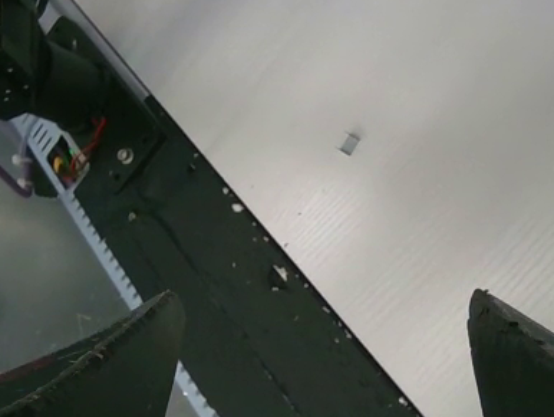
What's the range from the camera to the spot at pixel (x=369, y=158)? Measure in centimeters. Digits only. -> 37.9
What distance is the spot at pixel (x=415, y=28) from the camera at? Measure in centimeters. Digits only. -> 37.8
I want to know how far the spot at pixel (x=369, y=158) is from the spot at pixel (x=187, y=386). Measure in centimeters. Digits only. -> 21.5
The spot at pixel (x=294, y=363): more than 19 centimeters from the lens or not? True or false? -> True.
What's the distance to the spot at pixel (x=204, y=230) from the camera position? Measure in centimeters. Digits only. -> 44.1
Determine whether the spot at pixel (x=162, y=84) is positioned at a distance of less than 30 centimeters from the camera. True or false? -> False.
